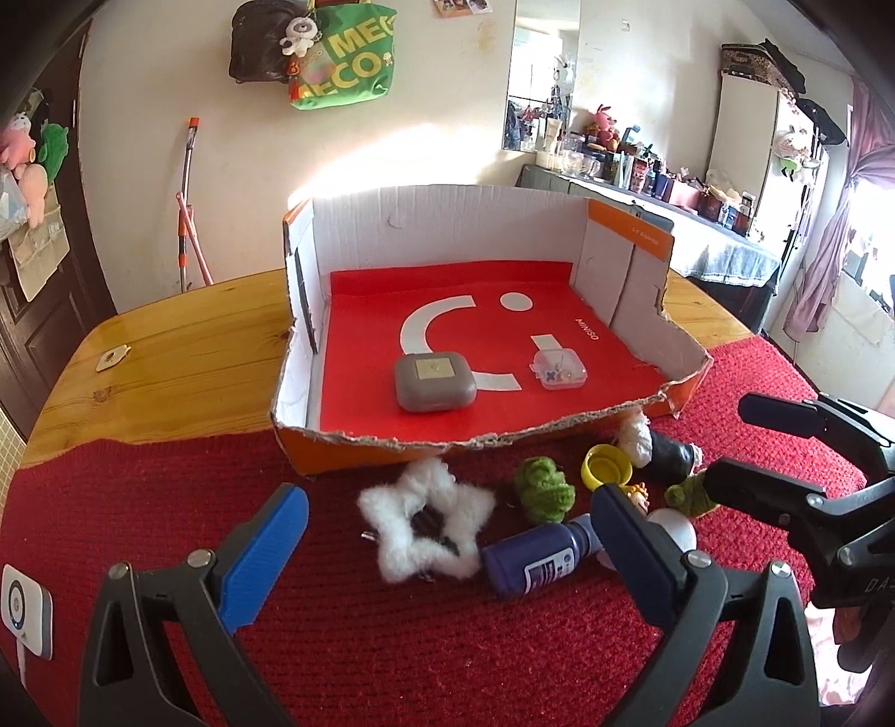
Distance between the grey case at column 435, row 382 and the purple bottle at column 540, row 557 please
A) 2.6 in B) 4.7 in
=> B) 4.7 in
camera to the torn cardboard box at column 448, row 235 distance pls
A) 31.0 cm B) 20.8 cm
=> A) 31.0 cm
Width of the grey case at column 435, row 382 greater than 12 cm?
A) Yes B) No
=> B) No
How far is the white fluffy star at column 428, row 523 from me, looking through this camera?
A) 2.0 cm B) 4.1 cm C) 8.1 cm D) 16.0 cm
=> D) 16.0 cm
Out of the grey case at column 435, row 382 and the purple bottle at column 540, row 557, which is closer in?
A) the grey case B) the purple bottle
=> B) the purple bottle
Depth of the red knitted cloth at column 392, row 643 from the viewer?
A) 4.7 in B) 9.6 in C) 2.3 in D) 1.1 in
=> A) 4.7 in
